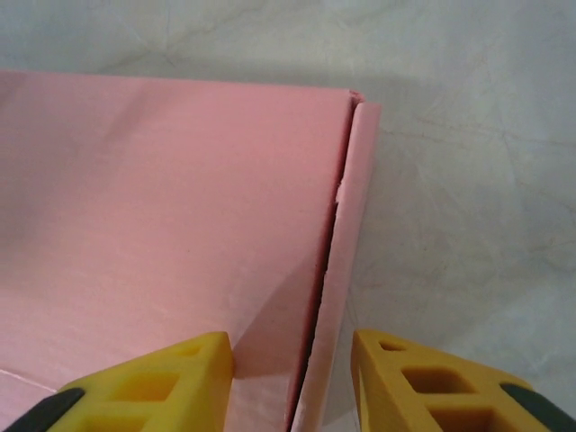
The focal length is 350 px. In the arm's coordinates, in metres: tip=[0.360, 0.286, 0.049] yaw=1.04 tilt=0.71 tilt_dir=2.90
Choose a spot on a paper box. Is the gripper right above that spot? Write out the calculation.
Paper box: at (176, 211)
Spot straight below the gripper: (289, 350)
Gap right in the picture ~ -0.032 m
Gap up in the picture ~ 0.039 m
Picture right, in the arm's axes = (cos(yaw), sin(yaw)) = (cos(1.04), sin(1.04)) = (0.506, 0.862)
Picture up, in the arm's axes = (-sin(yaw), cos(yaw)) = (-0.862, 0.506)
Move = gap right * picture right + gap up * picture up = -0.032 * (0.506, 0.862) + 0.039 * (-0.862, 0.506) = (-0.050, -0.008) m
Goal = tip + move = (0.360, 0.286) + (-0.050, -0.008) = (0.310, 0.278) m
Distance to move = sqrt((-0.050)**2 + (-0.008)**2) = 0.051 m
Lined up (within 0.02 m)? 0.051 >= 0.02, so no
